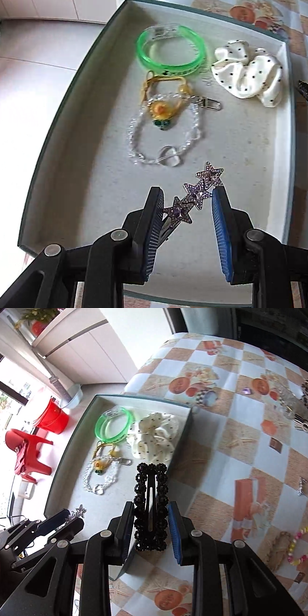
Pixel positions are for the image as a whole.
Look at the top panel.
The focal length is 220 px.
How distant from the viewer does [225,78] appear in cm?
20.9

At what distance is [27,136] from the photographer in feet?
2.742

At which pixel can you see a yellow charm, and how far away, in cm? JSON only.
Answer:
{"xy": [161, 109], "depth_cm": 20.1}

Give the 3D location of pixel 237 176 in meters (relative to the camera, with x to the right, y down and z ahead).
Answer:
(0.077, 0.022, 0.194)

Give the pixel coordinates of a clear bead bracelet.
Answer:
(164, 138)

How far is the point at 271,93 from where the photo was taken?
0.181 meters

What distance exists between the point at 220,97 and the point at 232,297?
0.641 ft

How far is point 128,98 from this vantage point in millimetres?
217

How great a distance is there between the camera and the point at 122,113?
212 millimetres

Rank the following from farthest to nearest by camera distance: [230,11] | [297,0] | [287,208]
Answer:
[297,0]
[230,11]
[287,208]

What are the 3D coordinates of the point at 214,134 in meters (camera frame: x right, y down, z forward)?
(0.058, -0.019, 0.206)

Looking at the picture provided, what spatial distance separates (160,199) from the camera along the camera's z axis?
0.112 metres

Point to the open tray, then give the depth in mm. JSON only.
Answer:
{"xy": [99, 160], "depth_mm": 198}

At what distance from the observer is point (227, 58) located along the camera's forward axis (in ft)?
0.647

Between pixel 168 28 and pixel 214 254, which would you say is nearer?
pixel 214 254

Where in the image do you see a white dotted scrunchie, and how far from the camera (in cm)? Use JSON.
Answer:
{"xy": [248, 73], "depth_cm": 18.8}

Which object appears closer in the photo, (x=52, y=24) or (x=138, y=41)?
(x=138, y=41)

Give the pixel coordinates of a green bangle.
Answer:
(170, 51)

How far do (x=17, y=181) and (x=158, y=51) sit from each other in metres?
0.818

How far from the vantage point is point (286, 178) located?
0.556 feet

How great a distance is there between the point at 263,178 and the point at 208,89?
0.108 metres

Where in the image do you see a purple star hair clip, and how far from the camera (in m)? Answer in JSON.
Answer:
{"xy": [198, 190], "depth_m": 0.125}

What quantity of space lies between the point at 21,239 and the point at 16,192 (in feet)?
2.522
